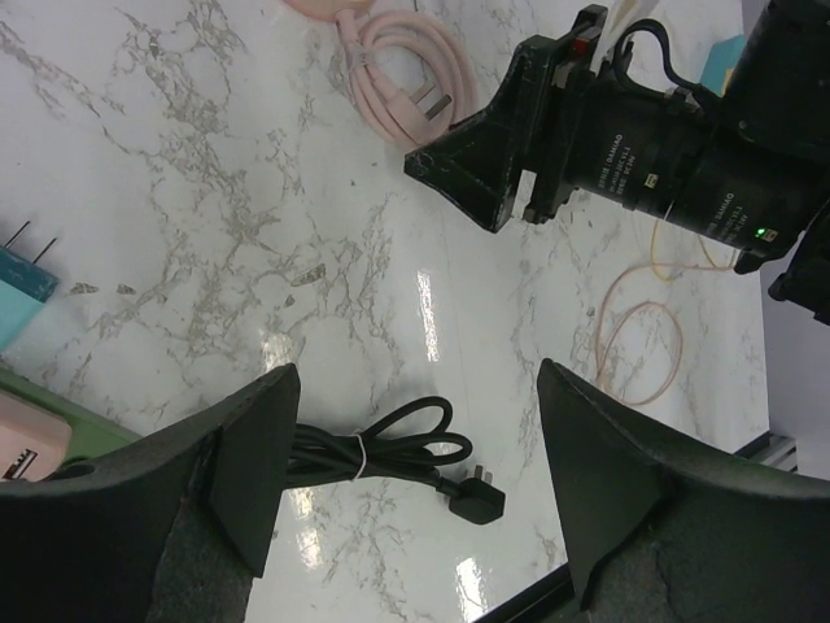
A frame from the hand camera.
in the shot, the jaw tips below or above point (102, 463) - above
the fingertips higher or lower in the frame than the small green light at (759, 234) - lower
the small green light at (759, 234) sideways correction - 16.0 centimeters right
